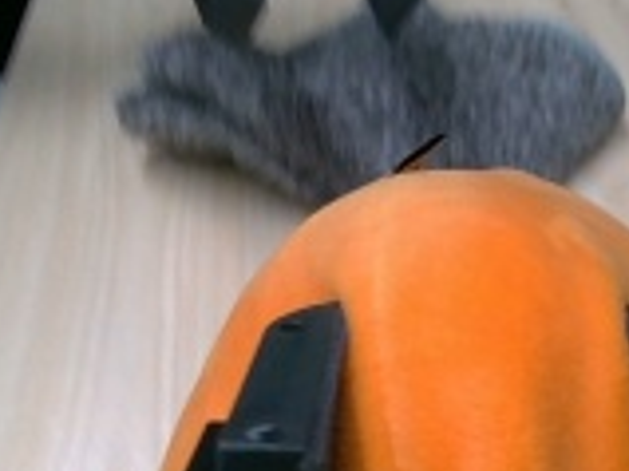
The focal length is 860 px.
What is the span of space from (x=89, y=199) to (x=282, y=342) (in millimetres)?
258

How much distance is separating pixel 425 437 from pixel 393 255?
0.094 ft

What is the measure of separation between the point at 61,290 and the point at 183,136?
6.7 centimetres

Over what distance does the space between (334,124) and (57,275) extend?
108 millimetres

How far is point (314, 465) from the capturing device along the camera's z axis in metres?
0.071

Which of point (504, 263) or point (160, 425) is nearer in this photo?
point (504, 263)

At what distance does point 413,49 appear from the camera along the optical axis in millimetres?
340

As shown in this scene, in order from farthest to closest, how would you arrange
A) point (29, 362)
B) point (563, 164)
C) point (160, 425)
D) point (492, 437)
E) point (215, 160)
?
1. point (215, 160)
2. point (563, 164)
3. point (29, 362)
4. point (160, 425)
5. point (492, 437)

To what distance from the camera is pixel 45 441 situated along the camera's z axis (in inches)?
9.81

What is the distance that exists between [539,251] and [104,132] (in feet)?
0.949

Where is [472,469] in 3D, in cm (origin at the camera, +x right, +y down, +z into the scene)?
(1.5, 2.2, 8.0)

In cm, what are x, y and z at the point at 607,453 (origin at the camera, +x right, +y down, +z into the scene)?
(3.0, 2.2, 8.4)

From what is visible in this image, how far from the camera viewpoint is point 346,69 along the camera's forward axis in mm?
335

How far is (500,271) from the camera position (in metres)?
0.099

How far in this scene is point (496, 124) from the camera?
30.8cm

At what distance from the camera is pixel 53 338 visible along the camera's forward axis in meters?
0.281

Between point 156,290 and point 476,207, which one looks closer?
point 476,207

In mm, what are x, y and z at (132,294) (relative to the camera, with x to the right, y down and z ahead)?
(-60, 20, 292)

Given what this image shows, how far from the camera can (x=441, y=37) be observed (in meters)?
0.346

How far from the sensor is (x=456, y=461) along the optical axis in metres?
0.080

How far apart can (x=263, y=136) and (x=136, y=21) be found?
18.2 centimetres

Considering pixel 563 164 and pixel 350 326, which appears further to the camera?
pixel 563 164

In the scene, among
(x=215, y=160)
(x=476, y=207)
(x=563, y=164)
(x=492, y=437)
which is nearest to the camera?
(x=492, y=437)
